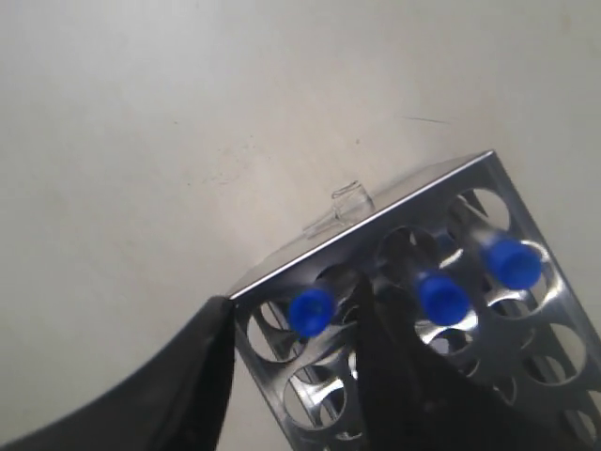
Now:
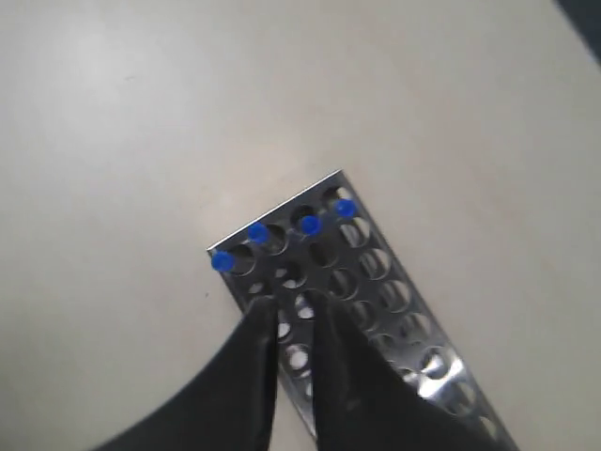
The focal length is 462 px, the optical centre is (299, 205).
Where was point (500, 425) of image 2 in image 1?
out of view
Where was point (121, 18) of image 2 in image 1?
out of view
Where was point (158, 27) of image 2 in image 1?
out of view
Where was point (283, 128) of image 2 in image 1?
[368, 42]
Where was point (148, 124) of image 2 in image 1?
[137, 36]
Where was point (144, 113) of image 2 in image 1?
[129, 15]
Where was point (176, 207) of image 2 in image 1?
[184, 182]
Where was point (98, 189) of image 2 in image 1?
[61, 149]
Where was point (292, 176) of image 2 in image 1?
[380, 131]
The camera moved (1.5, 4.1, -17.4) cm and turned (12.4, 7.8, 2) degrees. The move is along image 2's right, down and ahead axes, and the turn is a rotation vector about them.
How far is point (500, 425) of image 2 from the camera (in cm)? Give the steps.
In image 1: out of view, so can't triangulate
Depth by eye ≈ 31.1 cm
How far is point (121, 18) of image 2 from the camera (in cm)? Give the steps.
In image 1: out of view, so can't triangulate
Depth by eye ≈ 43.8 cm
